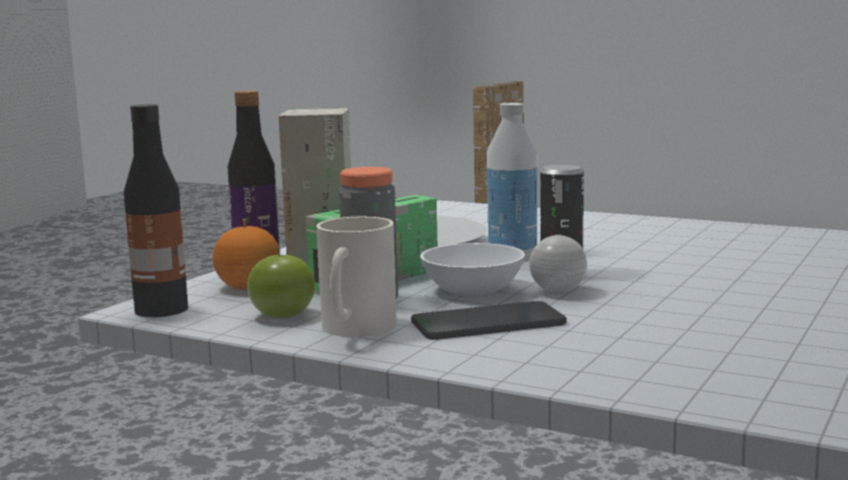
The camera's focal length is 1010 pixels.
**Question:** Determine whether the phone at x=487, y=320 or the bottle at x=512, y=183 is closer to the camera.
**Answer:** phone

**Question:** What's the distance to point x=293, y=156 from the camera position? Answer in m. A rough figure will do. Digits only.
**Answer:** 1.2

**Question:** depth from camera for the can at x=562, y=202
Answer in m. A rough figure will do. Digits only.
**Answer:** 1.2

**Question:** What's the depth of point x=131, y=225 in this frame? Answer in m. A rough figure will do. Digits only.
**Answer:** 1.1

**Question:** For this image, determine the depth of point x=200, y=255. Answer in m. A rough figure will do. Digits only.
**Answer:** 5.0

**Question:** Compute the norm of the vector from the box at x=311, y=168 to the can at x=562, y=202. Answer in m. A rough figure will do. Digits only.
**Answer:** 0.3

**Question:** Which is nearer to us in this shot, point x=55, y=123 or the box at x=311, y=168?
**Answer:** box at x=311, y=168

